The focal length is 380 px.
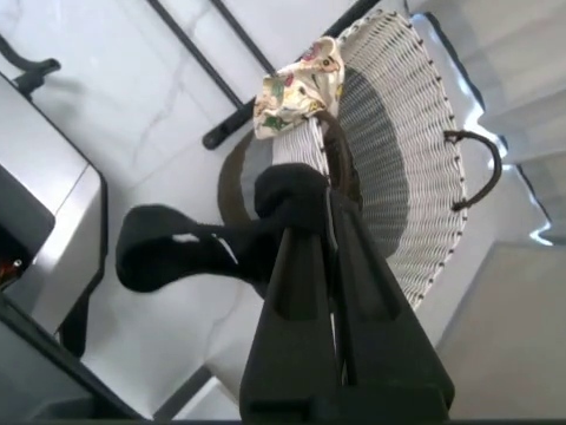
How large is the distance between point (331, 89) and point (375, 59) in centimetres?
33.1

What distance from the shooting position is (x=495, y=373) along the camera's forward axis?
1058 mm

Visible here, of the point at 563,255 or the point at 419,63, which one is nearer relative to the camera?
the point at 419,63

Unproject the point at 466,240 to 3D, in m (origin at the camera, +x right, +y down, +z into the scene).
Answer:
(0.657, 0.100, 1.358)

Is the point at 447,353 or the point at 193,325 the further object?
the point at 447,353

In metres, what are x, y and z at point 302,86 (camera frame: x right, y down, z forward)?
(0.026, -0.169, 0.518)

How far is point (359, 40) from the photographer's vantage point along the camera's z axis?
2.333ft

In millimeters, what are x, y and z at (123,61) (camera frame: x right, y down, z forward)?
(-367, -345, 882)

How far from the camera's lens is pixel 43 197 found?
570mm

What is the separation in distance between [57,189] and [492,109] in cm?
140.5

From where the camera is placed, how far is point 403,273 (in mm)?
703

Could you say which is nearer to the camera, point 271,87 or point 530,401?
point 271,87

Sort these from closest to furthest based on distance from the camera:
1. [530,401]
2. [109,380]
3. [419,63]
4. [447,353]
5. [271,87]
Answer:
1. [271,87]
2. [419,63]
3. [109,380]
4. [530,401]
5. [447,353]

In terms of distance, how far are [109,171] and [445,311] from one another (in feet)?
3.62

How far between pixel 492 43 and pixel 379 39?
77.3 centimetres

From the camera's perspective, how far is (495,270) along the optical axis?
1331 millimetres

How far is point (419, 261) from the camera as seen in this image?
0.69 m

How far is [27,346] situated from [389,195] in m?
0.71

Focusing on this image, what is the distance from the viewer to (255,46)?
3.370ft

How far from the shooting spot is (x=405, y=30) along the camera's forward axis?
0.70 m

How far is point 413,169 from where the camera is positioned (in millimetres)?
791

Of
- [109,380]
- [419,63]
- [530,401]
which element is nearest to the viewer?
[419,63]

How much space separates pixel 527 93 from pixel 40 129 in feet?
4.59
